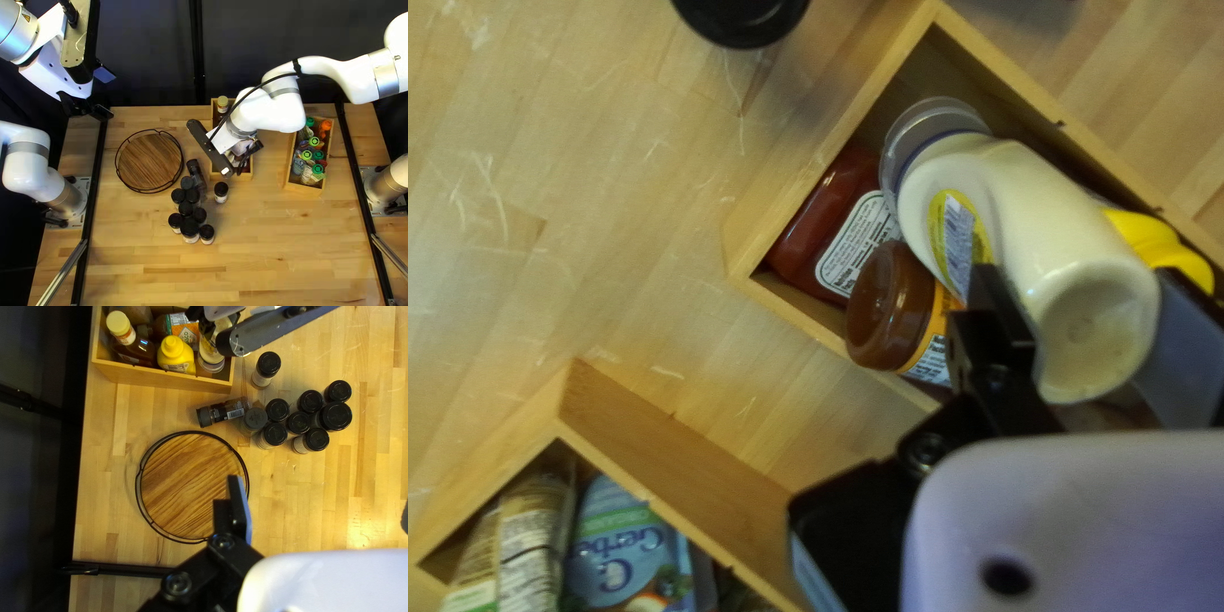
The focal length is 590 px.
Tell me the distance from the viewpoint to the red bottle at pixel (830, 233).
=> 26.9 cm.
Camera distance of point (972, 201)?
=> 19.0 cm.
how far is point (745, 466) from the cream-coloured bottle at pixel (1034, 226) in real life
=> 30.1 cm.
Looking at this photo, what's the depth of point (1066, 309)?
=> 14.5 cm.
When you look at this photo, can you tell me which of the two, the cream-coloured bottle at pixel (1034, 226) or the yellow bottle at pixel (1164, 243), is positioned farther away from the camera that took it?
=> The yellow bottle.
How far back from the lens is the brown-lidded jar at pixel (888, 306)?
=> 23.9 cm.
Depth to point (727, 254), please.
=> 28.5 cm.
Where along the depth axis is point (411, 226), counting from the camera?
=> 29.2 cm.
